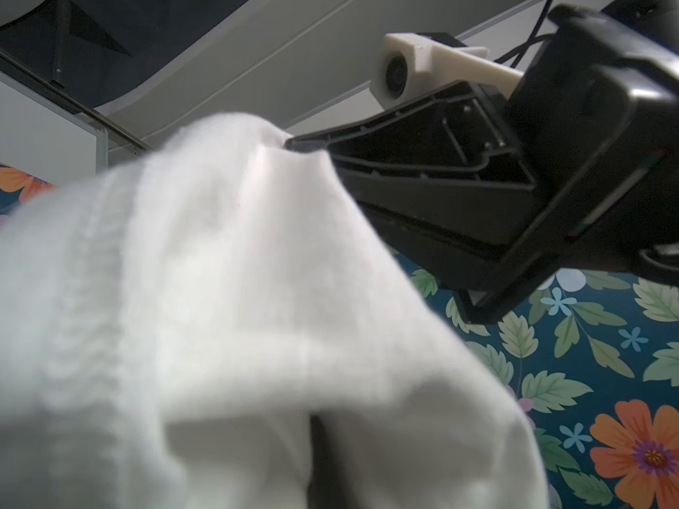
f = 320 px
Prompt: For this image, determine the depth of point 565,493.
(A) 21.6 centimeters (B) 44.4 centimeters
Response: B

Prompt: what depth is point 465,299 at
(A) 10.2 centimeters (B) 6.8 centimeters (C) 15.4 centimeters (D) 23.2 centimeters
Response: C

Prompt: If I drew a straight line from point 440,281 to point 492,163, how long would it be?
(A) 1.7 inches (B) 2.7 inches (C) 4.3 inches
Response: A

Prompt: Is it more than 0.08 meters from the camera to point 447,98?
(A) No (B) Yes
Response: B

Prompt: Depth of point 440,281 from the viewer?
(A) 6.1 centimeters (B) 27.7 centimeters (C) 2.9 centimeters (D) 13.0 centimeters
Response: D

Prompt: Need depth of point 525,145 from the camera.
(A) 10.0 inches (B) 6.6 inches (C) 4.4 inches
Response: C

